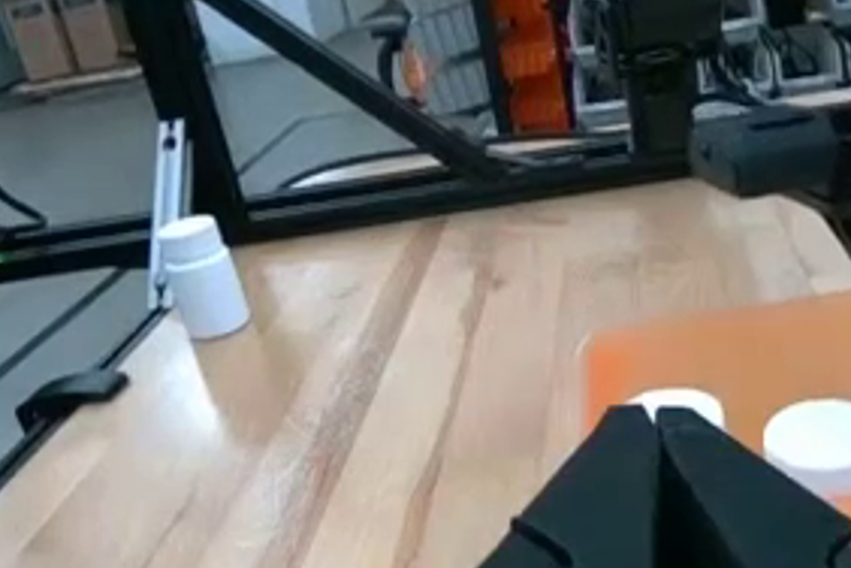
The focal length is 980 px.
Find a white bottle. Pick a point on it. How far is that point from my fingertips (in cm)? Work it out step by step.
Where the fingertips would meet: at (644, 442), depth: about 10.9 cm
White bottle: at (206, 291), depth: about 60.6 cm
Ahead = object depth - fingertip depth = 60.6 - 10.9 = 49.7 cm
Right of the fingertips: about -22.5 cm
Down from the fingertips: about -0.9 cm
Total distance = sqrt(ahead^2 + right^2 + down^2) = sqrt(49.7^2 + (-22.5)^2 + (-0.9)^2) = 54.6 cm
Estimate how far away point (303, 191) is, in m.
0.82
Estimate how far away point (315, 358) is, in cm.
56.1
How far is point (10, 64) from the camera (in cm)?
434.1
